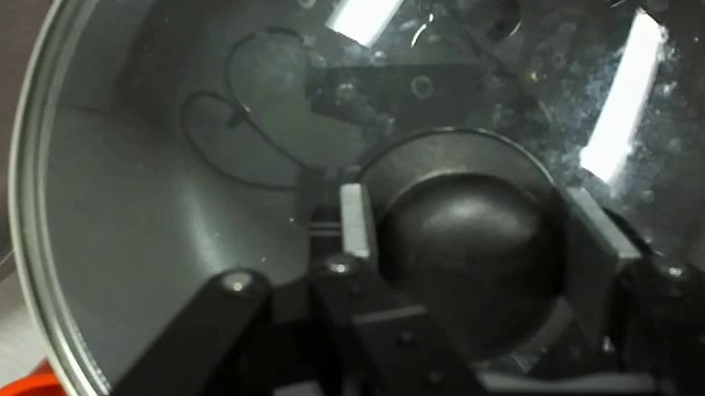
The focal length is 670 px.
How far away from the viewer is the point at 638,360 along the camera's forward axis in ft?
0.400

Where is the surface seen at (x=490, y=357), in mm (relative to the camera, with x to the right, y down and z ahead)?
(32, 37, 157)

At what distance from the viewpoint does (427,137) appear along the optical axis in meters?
0.172

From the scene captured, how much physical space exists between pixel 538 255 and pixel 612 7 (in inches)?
3.50

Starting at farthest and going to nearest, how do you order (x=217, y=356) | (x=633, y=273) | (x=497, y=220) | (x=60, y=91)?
(x=60, y=91)
(x=497, y=220)
(x=633, y=273)
(x=217, y=356)

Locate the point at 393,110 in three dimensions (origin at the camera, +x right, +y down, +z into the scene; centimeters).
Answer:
(1.2, -2.7, 20.1)

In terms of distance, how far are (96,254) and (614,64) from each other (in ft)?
0.557

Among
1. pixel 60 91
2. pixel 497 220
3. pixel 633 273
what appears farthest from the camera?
pixel 60 91

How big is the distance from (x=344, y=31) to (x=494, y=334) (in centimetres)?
9.6

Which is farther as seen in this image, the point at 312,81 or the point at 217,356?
the point at 312,81

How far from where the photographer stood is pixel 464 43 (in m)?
0.198

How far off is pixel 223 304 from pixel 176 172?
0.337 ft

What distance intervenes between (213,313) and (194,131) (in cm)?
10.4

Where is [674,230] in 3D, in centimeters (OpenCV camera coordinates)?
(10.1, 1.0, 21.3)

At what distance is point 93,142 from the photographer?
20.2 centimetres

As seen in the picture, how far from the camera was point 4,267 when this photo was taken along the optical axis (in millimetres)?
274

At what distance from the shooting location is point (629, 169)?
0.209 metres

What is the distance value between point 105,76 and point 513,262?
12.9cm

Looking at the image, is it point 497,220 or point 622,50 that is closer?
point 497,220

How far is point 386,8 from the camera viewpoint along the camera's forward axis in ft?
0.638

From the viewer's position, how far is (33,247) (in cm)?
20.5

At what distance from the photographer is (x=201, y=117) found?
0.201 metres

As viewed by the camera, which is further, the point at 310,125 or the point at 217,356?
the point at 310,125
